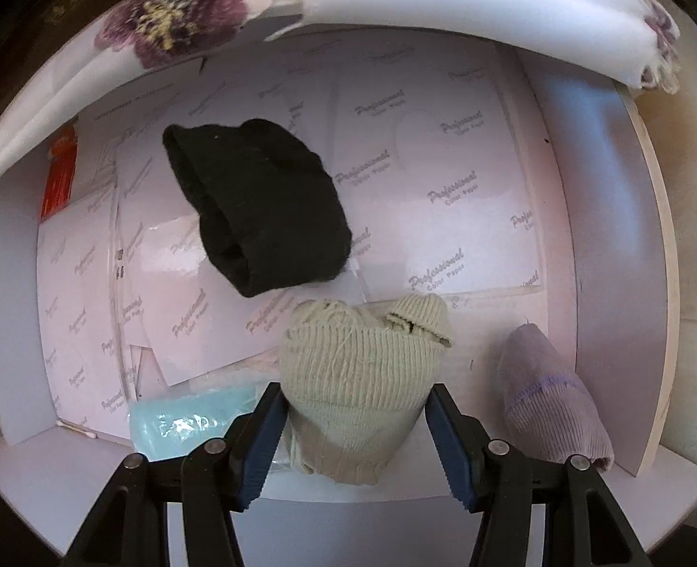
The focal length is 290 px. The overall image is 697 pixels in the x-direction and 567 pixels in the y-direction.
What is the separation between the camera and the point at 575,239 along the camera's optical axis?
150mm

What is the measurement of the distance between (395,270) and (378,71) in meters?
0.139

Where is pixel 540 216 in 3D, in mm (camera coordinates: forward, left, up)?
(154, -121, 45)

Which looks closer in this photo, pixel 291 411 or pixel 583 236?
pixel 291 411

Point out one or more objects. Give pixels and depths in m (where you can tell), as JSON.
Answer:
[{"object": "white shelf floor", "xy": [95, 484]}, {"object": "side wall", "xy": [605, 263], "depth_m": 0.122}]

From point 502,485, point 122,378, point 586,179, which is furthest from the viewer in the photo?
point 122,378

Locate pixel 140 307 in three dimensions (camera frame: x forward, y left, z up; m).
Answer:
(0.163, 0.142, -0.013)

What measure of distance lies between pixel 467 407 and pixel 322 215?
133 mm

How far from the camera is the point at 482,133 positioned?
0.158 metres

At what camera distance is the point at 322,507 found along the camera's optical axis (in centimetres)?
14.9

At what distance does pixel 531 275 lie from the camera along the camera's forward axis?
0.153 meters

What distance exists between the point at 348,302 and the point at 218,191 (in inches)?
3.44

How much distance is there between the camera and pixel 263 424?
3.24 inches

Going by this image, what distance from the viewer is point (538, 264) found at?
0.502 ft

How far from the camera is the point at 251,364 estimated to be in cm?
15.9

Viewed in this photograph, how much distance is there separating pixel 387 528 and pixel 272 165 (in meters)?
0.219

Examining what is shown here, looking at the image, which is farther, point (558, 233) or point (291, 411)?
point (558, 233)

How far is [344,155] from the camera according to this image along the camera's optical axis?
0.162m
